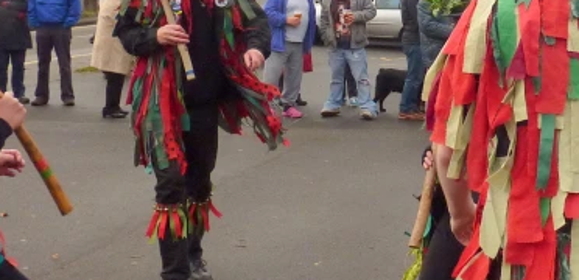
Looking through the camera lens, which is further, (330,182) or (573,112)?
(330,182)

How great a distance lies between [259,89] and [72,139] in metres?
6.27

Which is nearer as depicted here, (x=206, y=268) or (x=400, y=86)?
(x=206, y=268)

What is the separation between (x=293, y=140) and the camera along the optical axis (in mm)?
11781

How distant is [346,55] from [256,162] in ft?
12.0

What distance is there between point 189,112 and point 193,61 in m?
0.25

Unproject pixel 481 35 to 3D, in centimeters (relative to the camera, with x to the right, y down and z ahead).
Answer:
(46, -25, 280)

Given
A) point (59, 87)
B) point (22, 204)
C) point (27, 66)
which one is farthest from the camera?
point (27, 66)

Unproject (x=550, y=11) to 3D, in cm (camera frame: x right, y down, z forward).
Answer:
(62, -31, 276)

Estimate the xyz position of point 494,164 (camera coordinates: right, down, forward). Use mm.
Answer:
(500, 60, 2856)

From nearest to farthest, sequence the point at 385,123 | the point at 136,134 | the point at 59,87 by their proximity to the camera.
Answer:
1. the point at 136,134
2. the point at 385,123
3. the point at 59,87

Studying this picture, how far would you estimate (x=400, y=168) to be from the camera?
10100 mm

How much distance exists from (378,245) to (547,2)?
450cm

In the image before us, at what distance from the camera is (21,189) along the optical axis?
9020 mm

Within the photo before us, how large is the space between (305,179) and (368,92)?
4334 mm

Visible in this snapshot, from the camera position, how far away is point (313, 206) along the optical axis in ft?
27.6

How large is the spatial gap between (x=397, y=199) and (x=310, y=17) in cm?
519

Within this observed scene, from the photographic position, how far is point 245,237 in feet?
24.4

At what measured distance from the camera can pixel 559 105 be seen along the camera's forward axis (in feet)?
9.01

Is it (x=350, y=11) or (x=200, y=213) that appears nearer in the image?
(x=200, y=213)

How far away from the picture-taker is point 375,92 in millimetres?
13640

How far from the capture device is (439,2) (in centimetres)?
461

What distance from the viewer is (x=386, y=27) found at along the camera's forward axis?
81.4 ft
